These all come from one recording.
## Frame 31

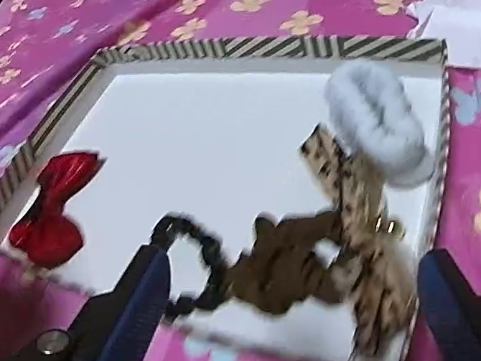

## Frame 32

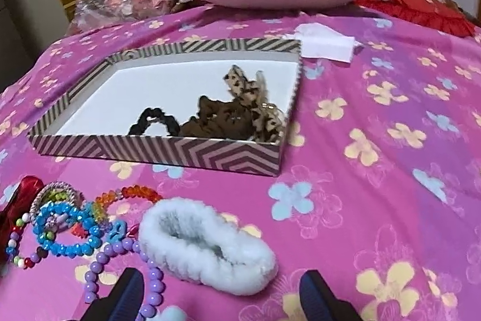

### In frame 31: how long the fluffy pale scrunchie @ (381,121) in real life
In real life, the fluffy pale scrunchie @ (381,121) is about 8.7 centimetres long.

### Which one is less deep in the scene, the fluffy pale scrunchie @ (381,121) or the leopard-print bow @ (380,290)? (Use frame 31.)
Depth-wise, of the fluffy pale scrunchie @ (381,121) and the leopard-print bow @ (380,290), the nearer is the leopard-print bow.

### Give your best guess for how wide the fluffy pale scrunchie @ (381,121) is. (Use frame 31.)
Width-wise, the fluffy pale scrunchie @ (381,121) comes in at 4.8 centimetres.

